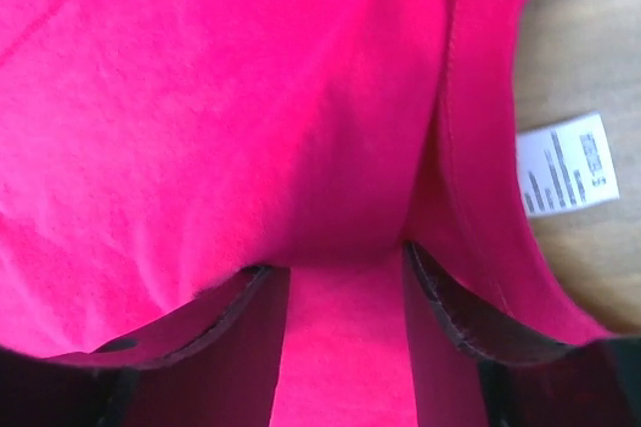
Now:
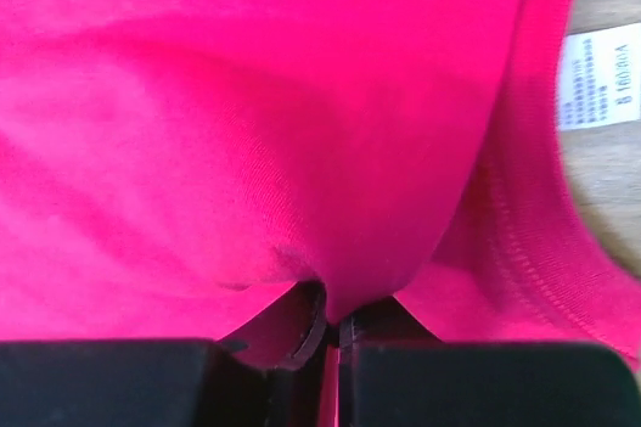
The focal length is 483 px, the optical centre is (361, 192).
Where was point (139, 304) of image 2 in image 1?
hidden
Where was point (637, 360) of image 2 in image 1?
out of view
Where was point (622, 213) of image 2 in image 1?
[625, 282]
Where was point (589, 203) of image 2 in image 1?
[590, 276]
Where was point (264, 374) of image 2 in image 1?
on the gripper
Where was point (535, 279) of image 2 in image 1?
hidden
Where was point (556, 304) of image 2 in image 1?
hidden
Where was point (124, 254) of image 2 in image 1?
hidden
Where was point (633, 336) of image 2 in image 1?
out of view
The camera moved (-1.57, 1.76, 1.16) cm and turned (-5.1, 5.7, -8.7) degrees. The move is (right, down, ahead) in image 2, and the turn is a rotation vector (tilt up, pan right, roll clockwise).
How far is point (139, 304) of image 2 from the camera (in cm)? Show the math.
Same point in image 1: hidden, so can't triangulate
Depth by eye ≈ 19.1 cm
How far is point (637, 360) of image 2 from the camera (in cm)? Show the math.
Same point in image 1: out of view, so can't triangulate
Depth by eye ≈ 14.8 cm
